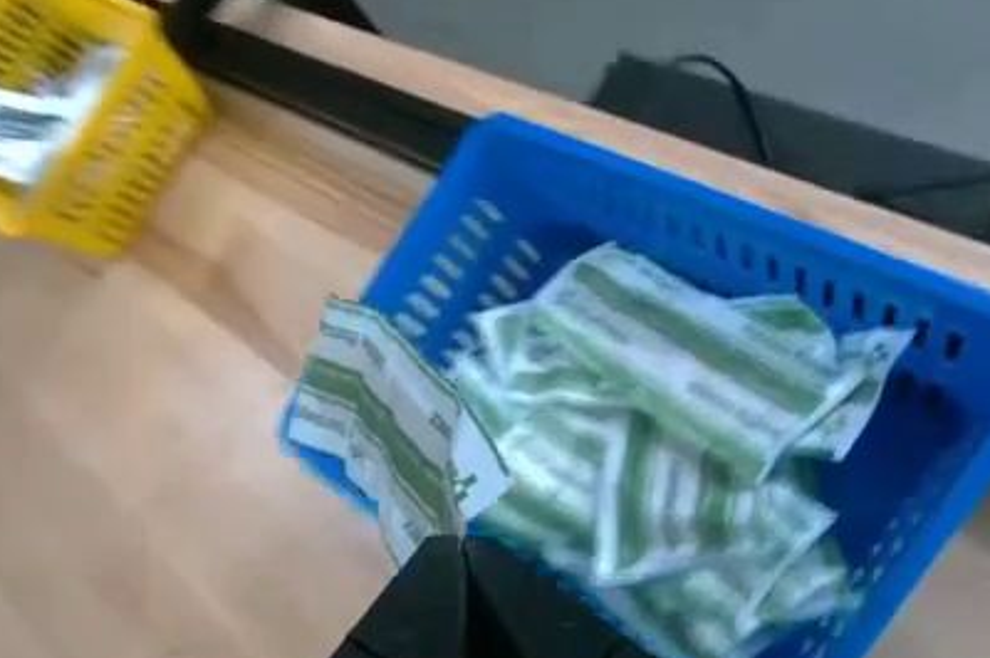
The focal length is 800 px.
Question: Toward which side of the image, left or right, must the yellow bin at pixel (40,21) move to be horizontally centred?
Answer: right

Question: To bring the yellow bin at pixel (40,21) to the green-and-white strip packet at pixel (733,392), is the motion to the right or to the left in the image?
Answer: right

Question: Determine if the blue bin at pixel (540,194) sits right or left of the yellow bin at pixel (40,21) in the picture.
Answer: right

Question: Is the green-and-white strip packet supposed to come closer to the camera or go farther from the camera to get to the yellow bin at pixel (40,21)?
Answer: farther

Question: Can you tell me if the green-and-white strip packet is narrow enough for a gripper that opens to 2.9 in?
Answer: Yes.

Question: Ignoring horizontal offset, is the yellow bin at pixel (40,21) down or up from the blue bin at pixel (540,194) in the frame?
Answer: up

